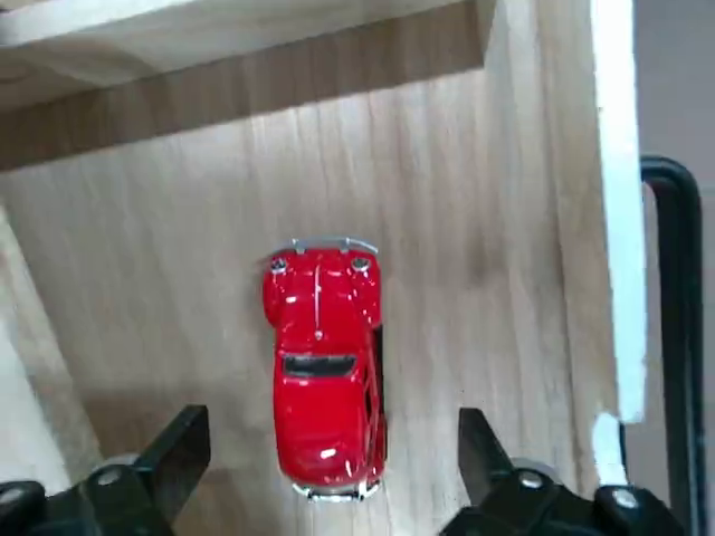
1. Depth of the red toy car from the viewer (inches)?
~5.7 inches
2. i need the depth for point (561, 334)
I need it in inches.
~6.2 inches
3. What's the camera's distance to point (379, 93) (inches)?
~6.2 inches
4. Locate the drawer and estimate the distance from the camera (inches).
(447, 222), 6.6 inches
